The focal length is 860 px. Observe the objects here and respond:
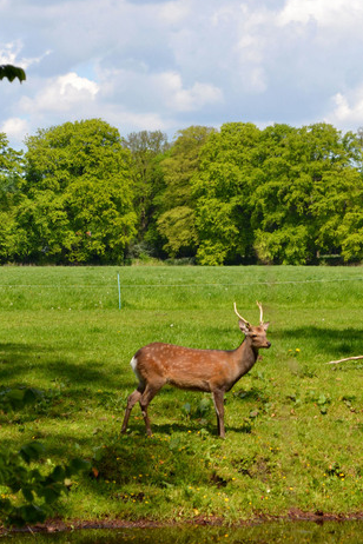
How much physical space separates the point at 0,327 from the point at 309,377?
11.6 meters

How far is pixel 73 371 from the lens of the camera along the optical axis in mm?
16552

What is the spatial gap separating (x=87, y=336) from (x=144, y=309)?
9639 millimetres

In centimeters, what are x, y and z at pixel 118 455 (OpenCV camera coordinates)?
(-81, 236, 1102)

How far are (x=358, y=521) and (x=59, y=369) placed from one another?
8194 mm

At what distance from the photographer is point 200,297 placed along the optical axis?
3416cm

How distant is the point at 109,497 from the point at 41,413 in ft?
11.3

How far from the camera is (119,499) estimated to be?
10012mm

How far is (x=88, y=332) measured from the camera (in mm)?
23063

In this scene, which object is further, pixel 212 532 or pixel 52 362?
pixel 52 362

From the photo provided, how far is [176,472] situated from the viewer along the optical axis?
1065 centimetres

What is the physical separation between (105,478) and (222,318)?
17584 millimetres

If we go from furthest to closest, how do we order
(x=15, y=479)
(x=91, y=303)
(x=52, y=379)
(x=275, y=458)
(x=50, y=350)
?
(x=91, y=303) > (x=50, y=350) > (x=52, y=379) > (x=275, y=458) > (x=15, y=479)

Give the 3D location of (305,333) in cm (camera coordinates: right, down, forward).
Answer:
(323, 161, 2251)

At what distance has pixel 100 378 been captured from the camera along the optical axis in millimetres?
16008

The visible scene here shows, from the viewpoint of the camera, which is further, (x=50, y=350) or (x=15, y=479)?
(x=50, y=350)

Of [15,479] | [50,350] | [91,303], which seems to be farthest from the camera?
[91,303]

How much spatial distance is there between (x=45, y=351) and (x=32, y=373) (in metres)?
3.27

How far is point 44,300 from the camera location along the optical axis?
33.7 metres

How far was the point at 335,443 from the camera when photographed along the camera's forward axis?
1201cm

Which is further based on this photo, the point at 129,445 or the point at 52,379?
the point at 52,379

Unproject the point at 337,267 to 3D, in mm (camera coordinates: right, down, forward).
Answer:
(13480, -344, 75019)

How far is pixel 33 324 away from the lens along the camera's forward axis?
26106mm
